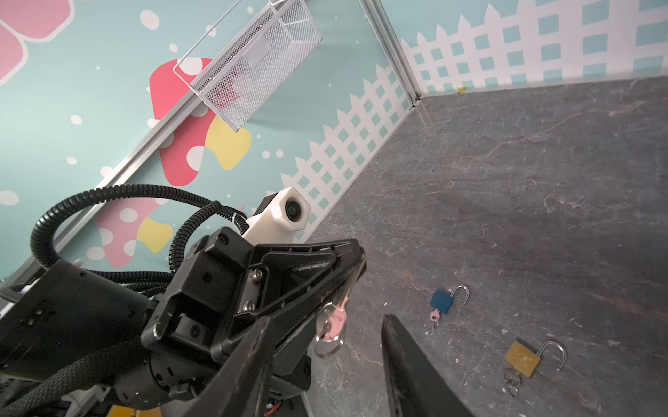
Which lateral direction should the end effector move to get clear of the blue padlock at 442,301?
left
i need to know: does the blue padlock at 442,301 go farther from the camera or closer to the camera when it's moved to the pink-headed key at 334,320?
closer
Keeping the blue padlock at 442,301 where it is, which way must the pink-headed key at 334,320 be moved to reach it, right or left?
right
Is the brass padlock at 522,359 positioned on the right or on the left of the pink-headed key at 334,320, as seen in the image?
right
to bring the brass padlock at 522,359 to the pink-headed key at 334,320, closer to camera or farther from camera?
closer
gripper needs to close in on the brass padlock at 522,359 — up or down in the frame?
down
